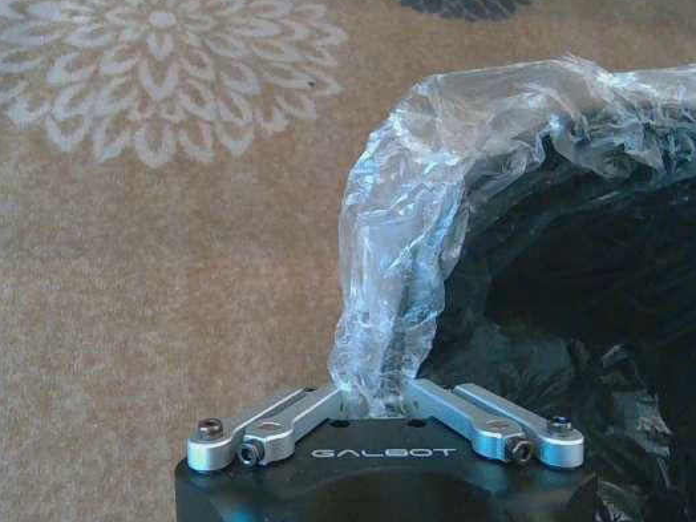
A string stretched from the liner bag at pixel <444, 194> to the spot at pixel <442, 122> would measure 2.6 cm.
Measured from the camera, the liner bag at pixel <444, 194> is 15.2 cm away.
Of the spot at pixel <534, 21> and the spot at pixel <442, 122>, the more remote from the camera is the spot at pixel <534, 21>.
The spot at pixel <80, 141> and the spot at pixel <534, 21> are 67.4 cm apart.
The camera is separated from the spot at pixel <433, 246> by 15.7 cm.
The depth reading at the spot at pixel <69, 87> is 54.1 cm.
